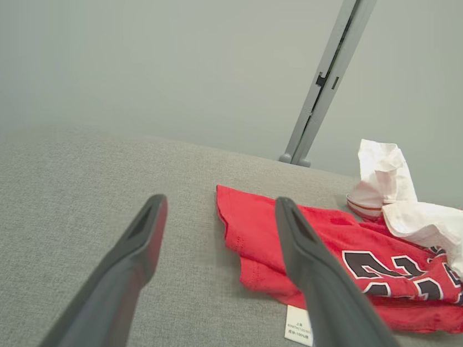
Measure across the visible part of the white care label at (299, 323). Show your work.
Actual size: about 2.9 cm
Opposite edges: (298, 342), (301, 309)
Size in pixels = sqrt((301 - 298)^2 + (342 - 309)^2) = 33 px
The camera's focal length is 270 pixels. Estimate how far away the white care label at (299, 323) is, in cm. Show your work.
Depth = focal length * actual size / size in pixels = 270 * 2.9 / 33 = 23.7 cm
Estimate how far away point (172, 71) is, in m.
0.76
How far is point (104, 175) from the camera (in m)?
0.36
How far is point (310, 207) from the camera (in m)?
0.37
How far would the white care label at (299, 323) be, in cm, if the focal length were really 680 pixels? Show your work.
Depth = focal length * actual size / size in pixels = 680 * 2.9 / 33 = 59.8 cm
